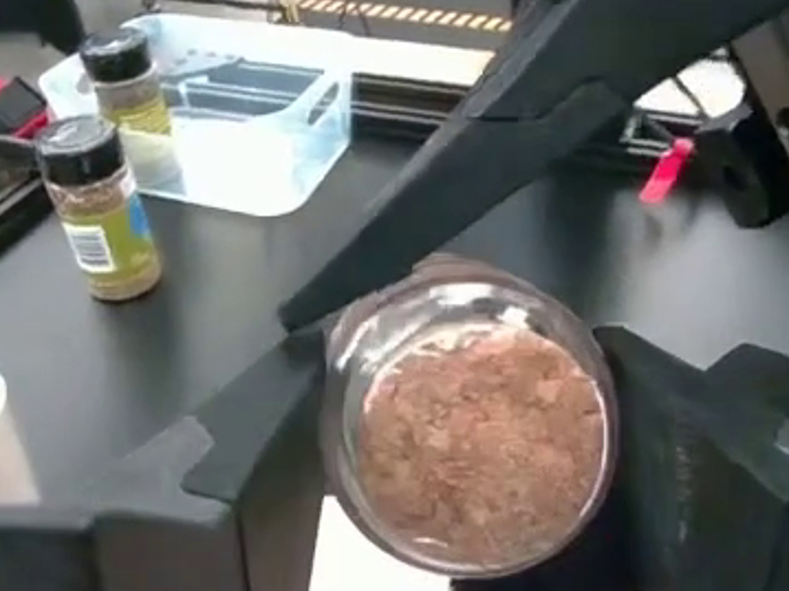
the spice jar at pixel [89, 177] long side ... 0.108 m.
grip width for the spice jar at pixel [89, 177] ... 0.041 m.
